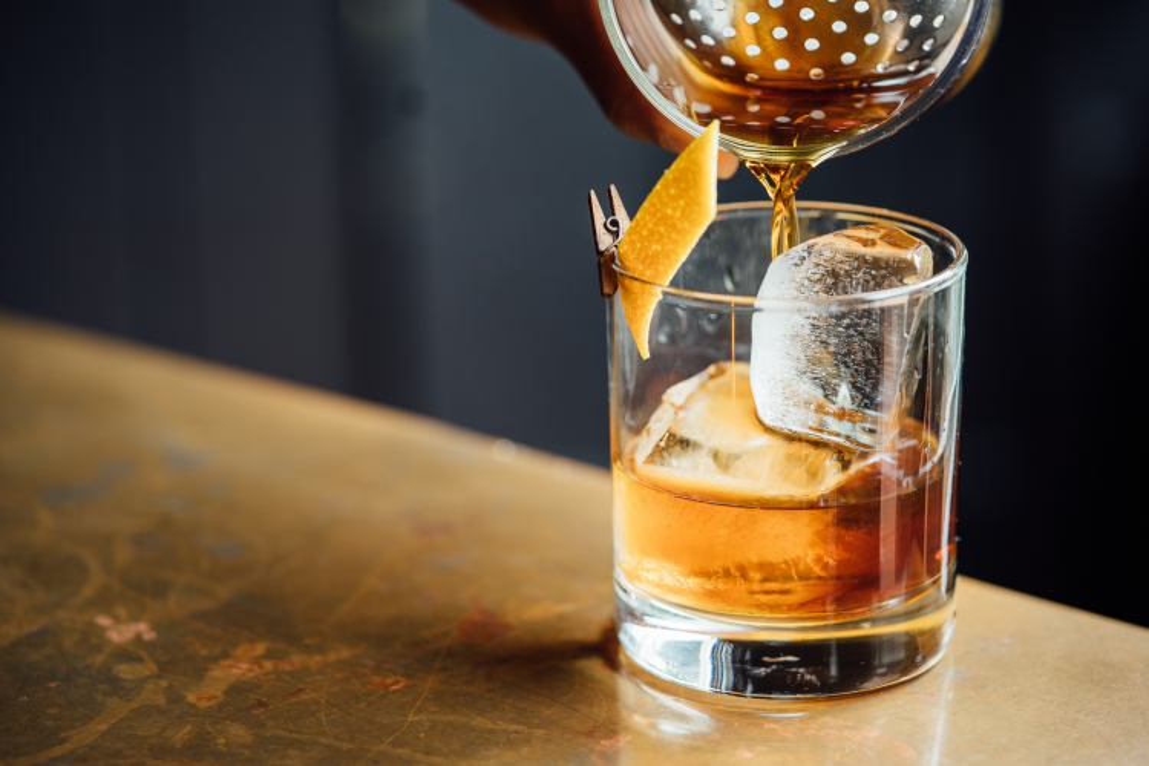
How wide is the glass of whiskey at pixel (802,487), for grasping purposes? (in centimetres) Just the number. 8.0
The length of the glass base at pixel (783,645) is what? (in centimetres) Just the number. 7.7
